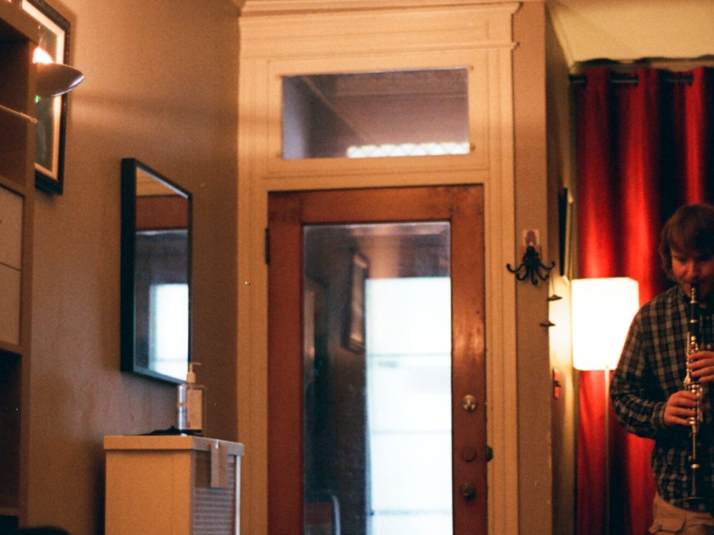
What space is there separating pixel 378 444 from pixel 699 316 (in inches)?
67.6

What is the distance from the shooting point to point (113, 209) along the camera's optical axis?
13.0ft

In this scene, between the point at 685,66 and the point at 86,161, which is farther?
the point at 685,66

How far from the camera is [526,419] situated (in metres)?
4.78

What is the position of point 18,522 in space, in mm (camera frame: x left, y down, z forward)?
(670, 507, 2565)

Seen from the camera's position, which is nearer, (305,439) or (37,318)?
(37,318)

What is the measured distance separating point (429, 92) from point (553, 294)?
3.11ft

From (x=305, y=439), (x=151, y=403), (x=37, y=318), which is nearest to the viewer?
(x=37, y=318)

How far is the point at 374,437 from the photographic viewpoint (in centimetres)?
488

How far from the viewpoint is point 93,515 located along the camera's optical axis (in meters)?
3.68

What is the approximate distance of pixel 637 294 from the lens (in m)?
5.21

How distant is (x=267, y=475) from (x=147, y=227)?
4.15 ft

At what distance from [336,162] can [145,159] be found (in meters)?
1.05

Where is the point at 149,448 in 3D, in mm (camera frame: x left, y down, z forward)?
(584, 512, 3625)

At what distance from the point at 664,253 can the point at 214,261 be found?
1870 mm

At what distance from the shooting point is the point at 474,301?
193 inches

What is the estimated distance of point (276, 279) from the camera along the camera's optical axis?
5.07 meters

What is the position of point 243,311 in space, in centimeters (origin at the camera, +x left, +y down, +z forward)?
(44, 17, 506)

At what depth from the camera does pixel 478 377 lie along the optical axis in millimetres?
4854

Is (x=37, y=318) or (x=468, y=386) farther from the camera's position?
(x=468, y=386)

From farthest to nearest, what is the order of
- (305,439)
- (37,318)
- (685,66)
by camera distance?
1. (685,66)
2. (305,439)
3. (37,318)

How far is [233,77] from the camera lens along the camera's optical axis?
5.15m

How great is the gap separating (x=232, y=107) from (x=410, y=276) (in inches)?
38.6
